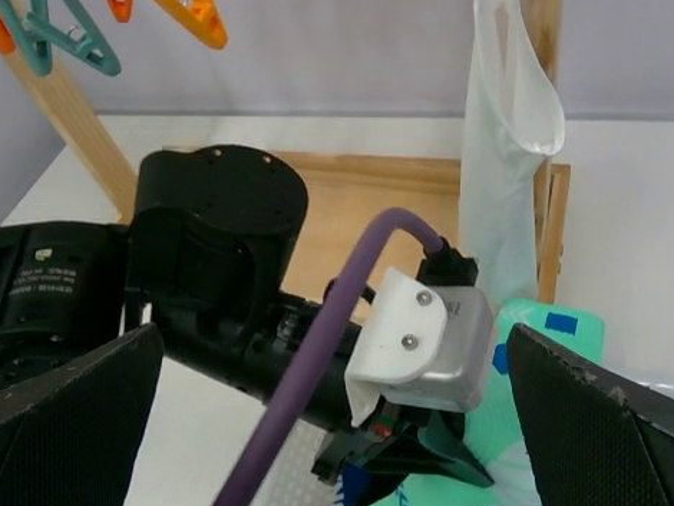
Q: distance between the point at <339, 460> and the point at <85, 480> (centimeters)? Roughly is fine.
About 20 cm.
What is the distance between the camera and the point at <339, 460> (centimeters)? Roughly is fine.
About 29 cm.
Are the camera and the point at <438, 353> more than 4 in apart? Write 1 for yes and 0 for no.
1
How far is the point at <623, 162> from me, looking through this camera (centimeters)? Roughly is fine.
About 68 cm.
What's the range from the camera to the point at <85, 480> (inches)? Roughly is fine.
About 4 in.
